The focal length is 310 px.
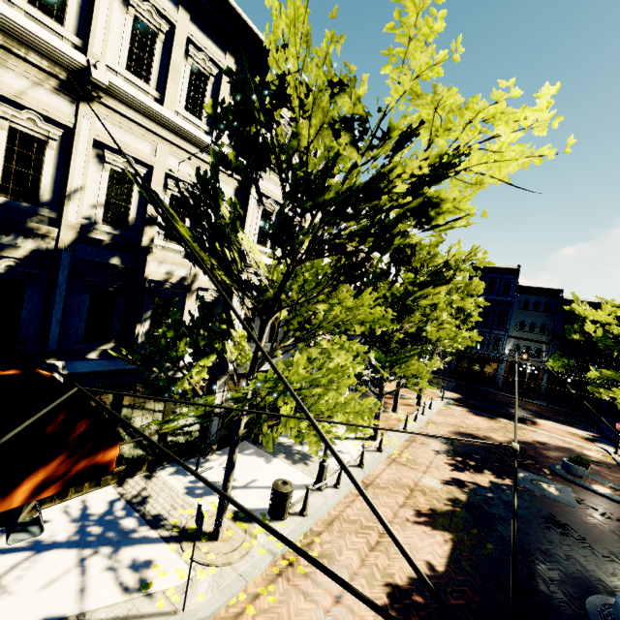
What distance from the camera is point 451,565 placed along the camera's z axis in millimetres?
8258

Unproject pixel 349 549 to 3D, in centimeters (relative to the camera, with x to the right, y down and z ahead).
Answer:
(103, 632, 817)

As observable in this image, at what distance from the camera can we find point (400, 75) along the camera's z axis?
14.7ft

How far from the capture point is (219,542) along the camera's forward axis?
7.47 m

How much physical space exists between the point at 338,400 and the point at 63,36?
9.81 meters

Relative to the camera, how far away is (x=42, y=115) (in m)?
6.48

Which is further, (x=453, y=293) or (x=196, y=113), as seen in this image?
(x=453, y=293)

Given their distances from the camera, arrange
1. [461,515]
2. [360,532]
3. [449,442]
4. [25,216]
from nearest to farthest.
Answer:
[25,216] → [360,532] → [461,515] → [449,442]

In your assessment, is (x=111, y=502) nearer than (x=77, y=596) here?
No

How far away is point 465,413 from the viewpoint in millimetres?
23312

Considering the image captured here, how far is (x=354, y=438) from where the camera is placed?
14.9 m

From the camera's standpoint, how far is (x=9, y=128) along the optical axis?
614 centimetres

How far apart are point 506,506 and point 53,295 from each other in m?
15.8

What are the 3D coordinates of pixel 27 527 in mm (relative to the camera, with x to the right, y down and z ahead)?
(-6369, 4905, 6992)

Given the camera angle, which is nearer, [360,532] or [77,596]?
[77,596]

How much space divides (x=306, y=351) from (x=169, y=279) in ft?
15.8

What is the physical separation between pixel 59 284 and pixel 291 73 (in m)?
6.63

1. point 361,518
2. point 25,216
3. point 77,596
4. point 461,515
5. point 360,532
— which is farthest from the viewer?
point 461,515

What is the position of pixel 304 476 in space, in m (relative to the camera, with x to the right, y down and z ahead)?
(-0.19, 5.88, 10.98)

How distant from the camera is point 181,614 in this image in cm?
573

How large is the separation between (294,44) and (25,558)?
1123 centimetres

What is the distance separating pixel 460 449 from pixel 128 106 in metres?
19.3

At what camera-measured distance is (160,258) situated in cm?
884
